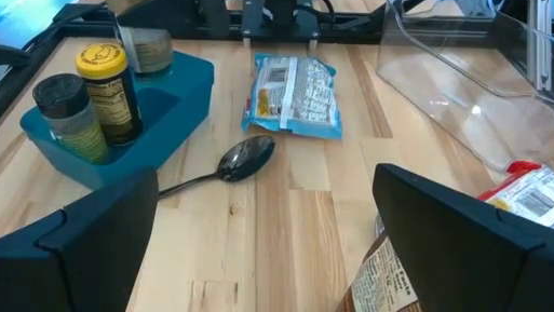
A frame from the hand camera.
Judging by the image, how wide do you think the beef flavor ramen packet is (cm)?
9.9cm
Say the depth of the beef flavor ramen packet. In cm, please.
41.1cm
The beef flavor ramen packet at (292,102) is how far from the metal spoon at (248,154) (cm)?
8.8cm
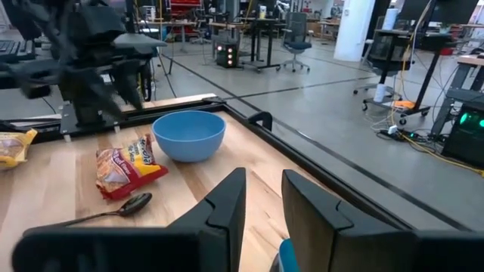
Judging by the image, how wide do you think the bowl at (189,131) is (cm)?
12.9cm
Say the depth of the snack packet at (128,168). In cm, please.
40.9cm
The snack packet at (128,168) is how far from the bowl at (189,131) (cm)?
18.6cm
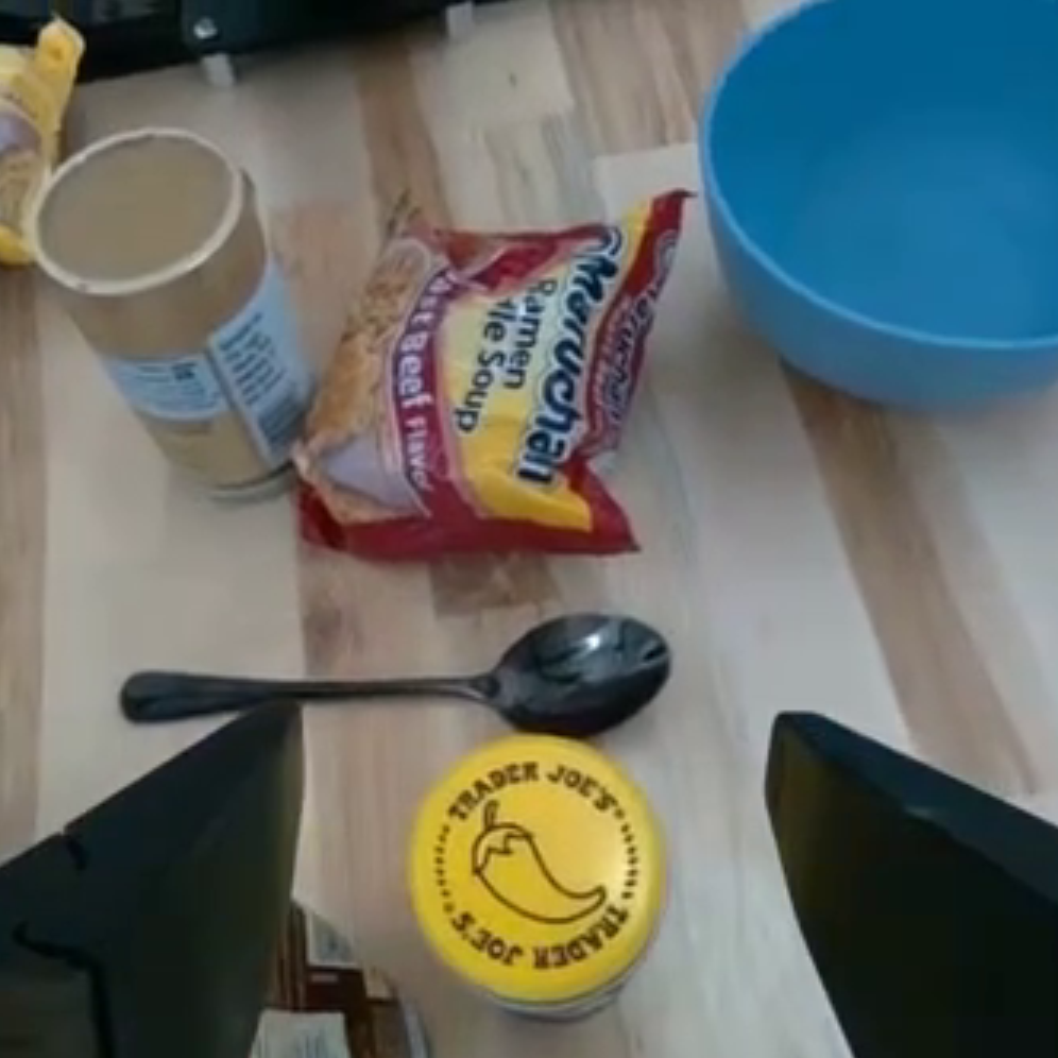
Judging by the image, how wide do you think the yellow lid is (cm)?
4.7cm
Say the depth of the yellow lid. In cm, please.
19.4cm
The yellow lid at (540,839) is how far from the spoon at (581,670) (cm)?
11.0cm
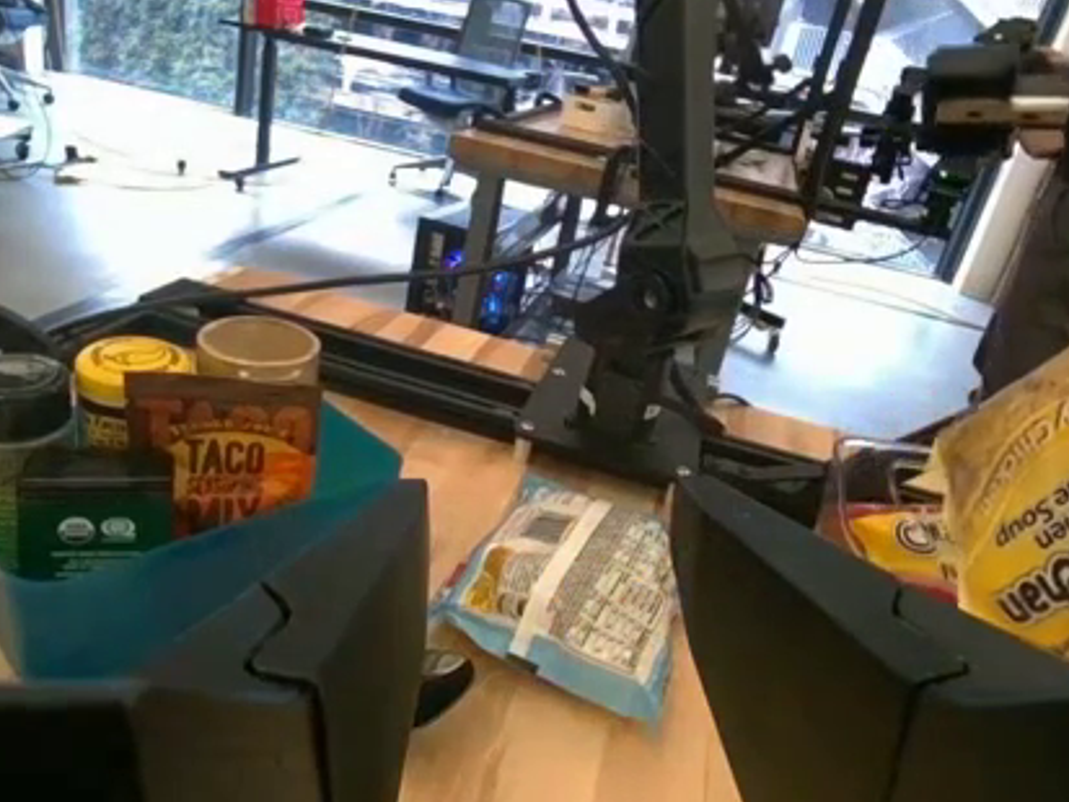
Judging by the image, how wide do you think the packet at (560,596) is (cm)?
10.0cm
Say the depth of the teal tray. In cm, please.
31.8cm
The teal tray at (81,627) is how far from the packet at (560,596) (cm)?
20.2cm
